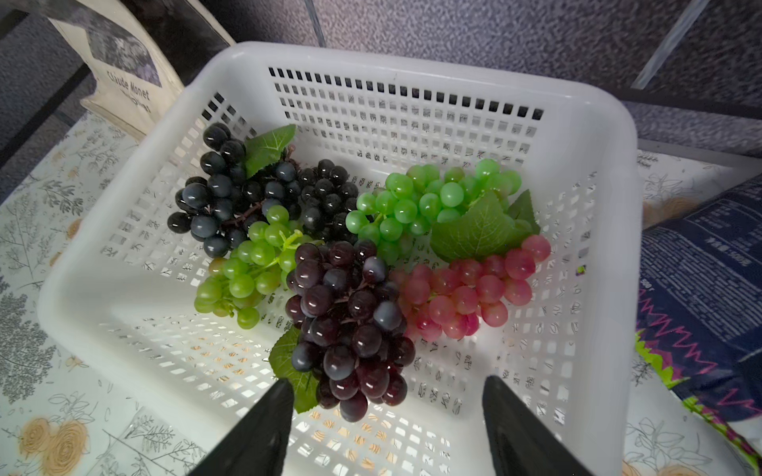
Suppose the green leaf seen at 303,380 doesn't move. Would the white perforated plastic basket seen at 382,114 have to travel farther from the camera or closer to the camera to reach it?

closer

In which horizontal direction in the image should the gripper be moved to line up with the green leaf?

left

If the white perforated plastic basket seen at 382,114 were slid to the green leaf, which way would it move in the image, down or up?

down

